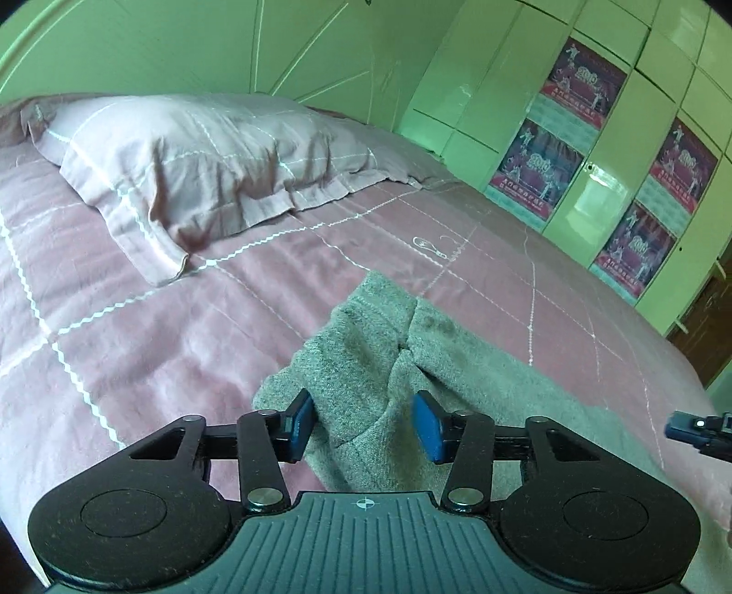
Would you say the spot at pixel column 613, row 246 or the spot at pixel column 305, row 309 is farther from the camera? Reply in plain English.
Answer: That's the spot at pixel column 613, row 246.
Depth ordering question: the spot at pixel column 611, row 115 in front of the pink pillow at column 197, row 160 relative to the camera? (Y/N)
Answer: N.
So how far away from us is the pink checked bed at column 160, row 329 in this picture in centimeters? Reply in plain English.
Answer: Roughly 18.6 cm.
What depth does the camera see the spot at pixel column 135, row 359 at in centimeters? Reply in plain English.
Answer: Depth: 16.1 cm.
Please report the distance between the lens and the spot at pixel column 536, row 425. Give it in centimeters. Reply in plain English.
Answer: Roughly 9.1 cm from the viewpoint.
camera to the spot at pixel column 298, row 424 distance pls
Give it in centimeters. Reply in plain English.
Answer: About 10.8 cm from the camera.
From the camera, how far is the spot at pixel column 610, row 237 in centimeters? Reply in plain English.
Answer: I'd say 150.4 cm.
